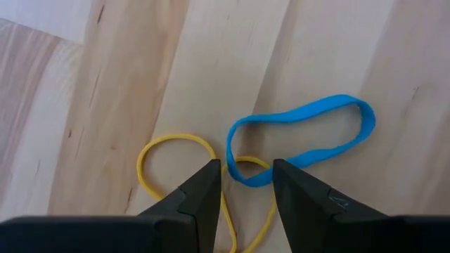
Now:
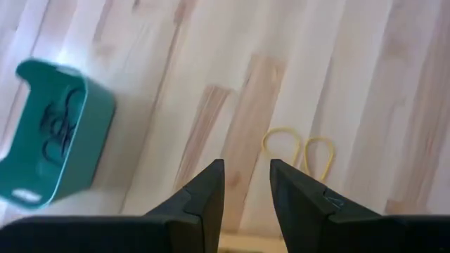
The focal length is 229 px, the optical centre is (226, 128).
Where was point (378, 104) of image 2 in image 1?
[386, 90]
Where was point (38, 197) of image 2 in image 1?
out of view
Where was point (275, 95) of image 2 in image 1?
[168, 57]
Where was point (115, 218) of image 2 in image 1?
on the gripper
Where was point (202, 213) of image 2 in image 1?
on the gripper
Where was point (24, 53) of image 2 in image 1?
out of view
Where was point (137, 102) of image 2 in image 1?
out of view
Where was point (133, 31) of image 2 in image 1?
out of view
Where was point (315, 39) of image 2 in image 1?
out of view
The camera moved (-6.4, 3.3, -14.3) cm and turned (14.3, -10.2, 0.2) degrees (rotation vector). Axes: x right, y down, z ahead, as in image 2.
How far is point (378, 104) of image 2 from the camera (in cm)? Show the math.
Match in image 1: (386, 90)
Lens distortion: small
With the camera's turn undone = (386, 90) rotated by (-14.3, 10.2, -0.2) degrees = (454, 146)
Parallax in x = 454 - 378 = 76 px
Pixels from centre = 454 - 226 = 228 px
Depth = (focal length * move right - pixels from centre * move ahead) / parallax = (229 * (-6.4) - 228 * (-14.3)) / 76 = (-1465.6 - (-3260.4)) / 76 = 1794.8 / 76 = 23.6 cm
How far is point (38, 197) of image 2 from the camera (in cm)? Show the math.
Match in image 1: out of view, so can't triangulate
Estimated depth: about 25.5 cm
